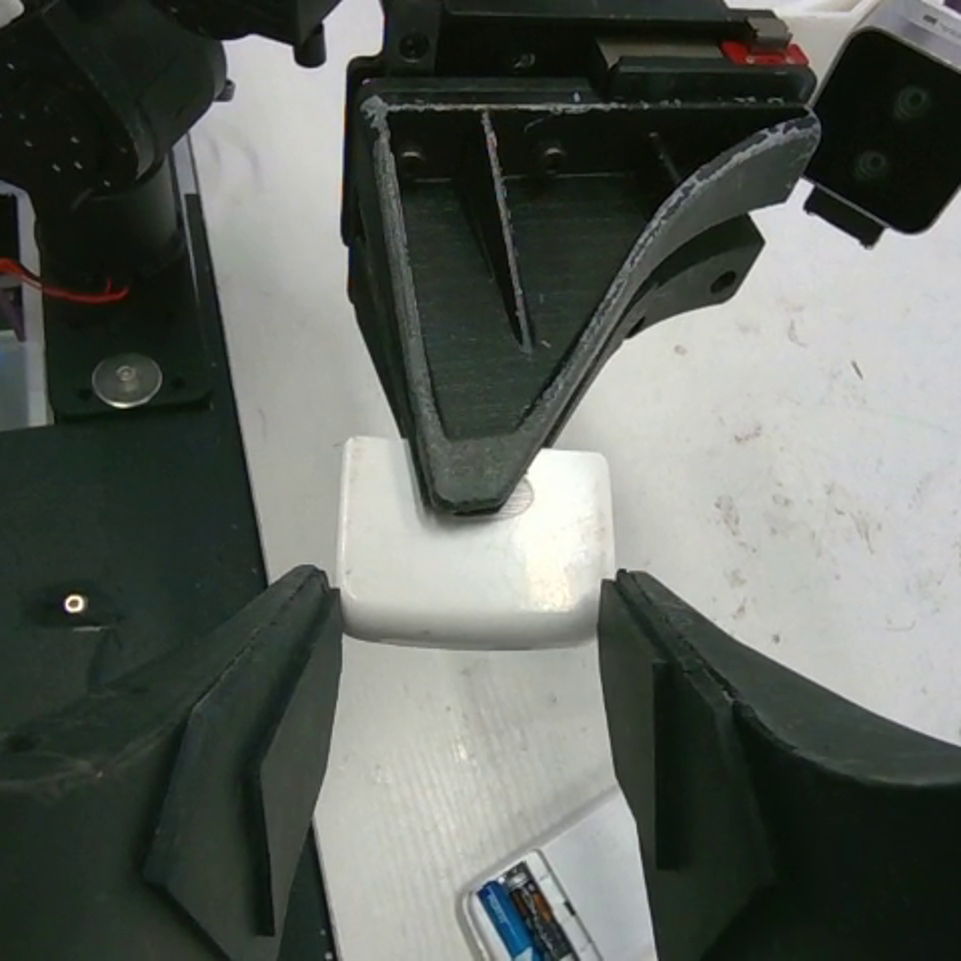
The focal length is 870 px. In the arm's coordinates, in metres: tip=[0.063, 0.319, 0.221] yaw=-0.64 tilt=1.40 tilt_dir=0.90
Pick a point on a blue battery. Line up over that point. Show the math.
Blue battery: pixel (495, 899)
Spot straight below the gripper: (468, 585)
Offset right in the picture: about 0.046 m
Offset up in the picture: about -0.034 m
Picture right, in the arm's axes = (cos(yaw), sin(yaw)) = (cos(-0.64), sin(-0.64)) = (0.802, -0.597)
Picture up, in the arm's axes = (-sin(yaw), cos(yaw)) = (0.597, 0.802)
Move = offset right * picture right + offset up * picture up = 0.046 * (0.802, -0.597) + (-0.034) * (0.597, 0.802) = (0.017, -0.055) m
Target = tip + move = (0.063, 0.319) + (0.017, -0.055) = (0.080, 0.264) m
Length of the move = sqrt(0.017^2 + (-0.055)^2) = 0.058 m
Already lined up (within 0.02 m)? 0.058 >= 0.02, so no
